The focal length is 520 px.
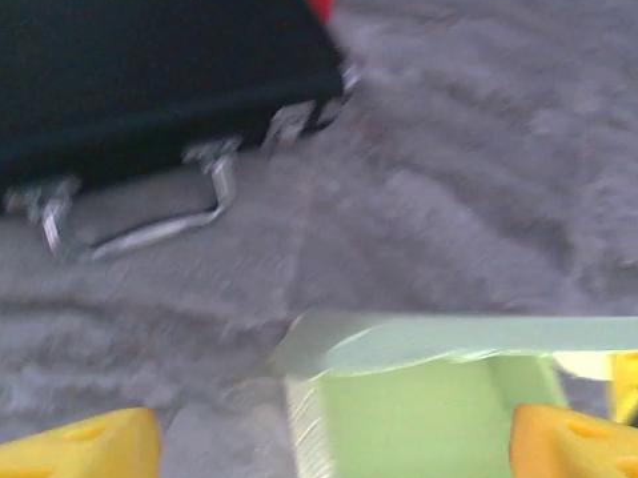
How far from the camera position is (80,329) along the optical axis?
274 millimetres

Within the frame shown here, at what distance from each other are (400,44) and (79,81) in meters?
0.29

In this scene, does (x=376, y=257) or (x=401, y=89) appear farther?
(x=401, y=89)

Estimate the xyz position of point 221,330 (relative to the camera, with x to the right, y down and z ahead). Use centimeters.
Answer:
(-5.5, 5.3, 29.9)

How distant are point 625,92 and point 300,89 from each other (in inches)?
16.35

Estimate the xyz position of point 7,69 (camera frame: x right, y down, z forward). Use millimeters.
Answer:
(-150, -81, 250)

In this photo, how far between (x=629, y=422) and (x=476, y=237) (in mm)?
180

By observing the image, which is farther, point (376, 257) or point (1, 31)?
point (376, 257)

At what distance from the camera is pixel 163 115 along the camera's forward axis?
27.3 cm

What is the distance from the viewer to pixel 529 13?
1.801 ft

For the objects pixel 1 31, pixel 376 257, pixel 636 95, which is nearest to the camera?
pixel 1 31

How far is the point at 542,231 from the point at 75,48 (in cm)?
35.3

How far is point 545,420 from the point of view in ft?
0.26

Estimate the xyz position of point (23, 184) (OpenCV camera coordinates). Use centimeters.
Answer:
(-14.4, -2.7, 25.4)

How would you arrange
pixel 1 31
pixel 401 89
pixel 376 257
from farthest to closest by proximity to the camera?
pixel 401 89
pixel 376 257
pixel 1 31

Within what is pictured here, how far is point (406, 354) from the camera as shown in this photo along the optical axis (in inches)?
7.07

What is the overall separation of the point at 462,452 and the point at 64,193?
0.880 ft

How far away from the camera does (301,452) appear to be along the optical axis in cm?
27.5

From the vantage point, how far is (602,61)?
0.56m

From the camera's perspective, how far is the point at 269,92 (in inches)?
11.91

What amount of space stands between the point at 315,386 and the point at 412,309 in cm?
11.0

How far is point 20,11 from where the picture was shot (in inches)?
10.49

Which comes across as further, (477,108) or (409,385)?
(477,108)
